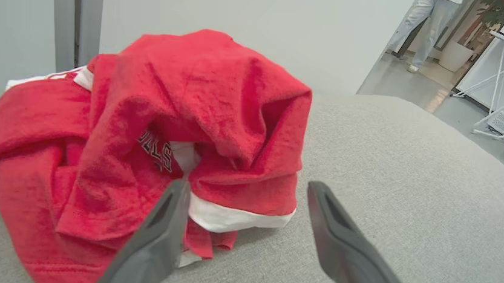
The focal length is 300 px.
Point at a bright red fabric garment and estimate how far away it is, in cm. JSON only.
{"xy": [48, 124], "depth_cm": 19.5}
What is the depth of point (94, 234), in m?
0.176
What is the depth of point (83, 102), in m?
0.214
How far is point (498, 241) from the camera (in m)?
0.435
